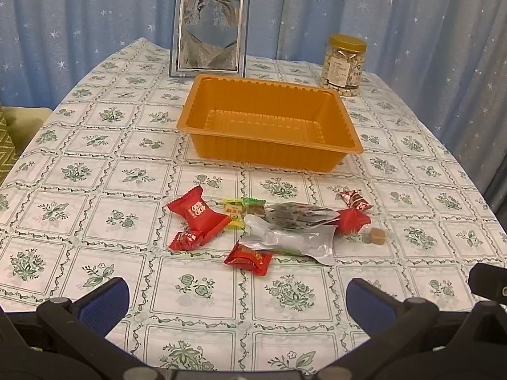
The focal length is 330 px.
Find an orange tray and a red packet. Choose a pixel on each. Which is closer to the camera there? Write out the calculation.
Orange tray: pixel (280, 124), depth ≈ 61.5 cm
Red packet: pixel (252, 260), depth ≈ 35.3 cm
Depths: 35.3 < 61.5
Closer: red packet
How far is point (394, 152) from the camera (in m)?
0.591
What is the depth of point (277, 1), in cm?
84.0
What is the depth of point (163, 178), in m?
0.468
